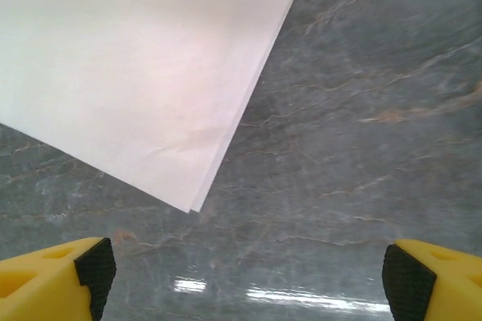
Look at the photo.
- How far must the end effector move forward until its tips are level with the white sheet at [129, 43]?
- Around 133 mm forward.
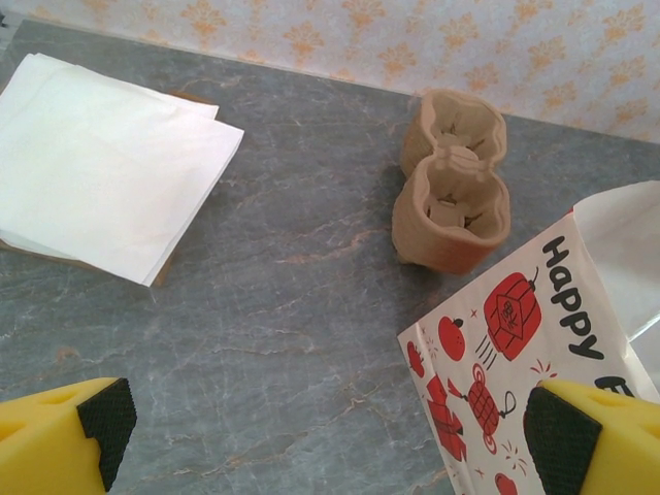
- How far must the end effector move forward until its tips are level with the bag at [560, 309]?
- Around 115 mm forward.
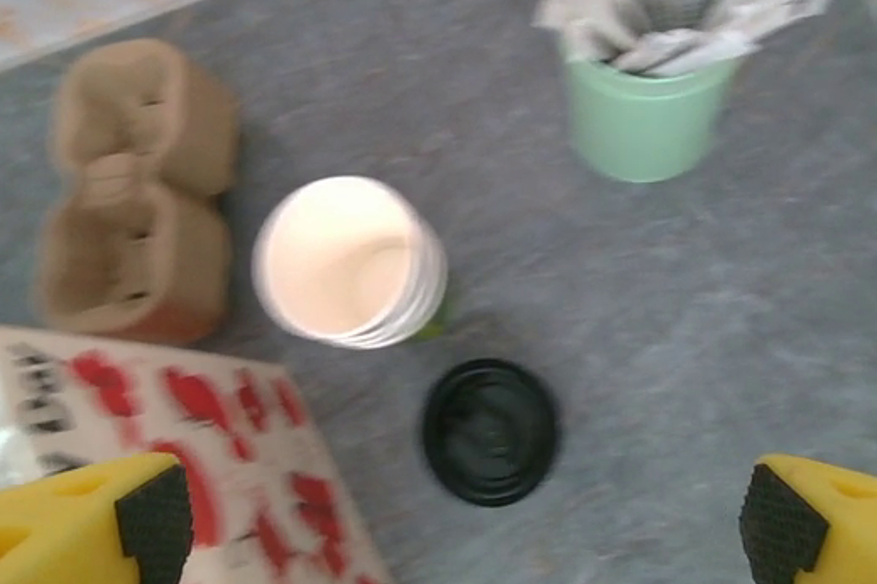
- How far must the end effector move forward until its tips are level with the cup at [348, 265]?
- Around 318 mm forward.
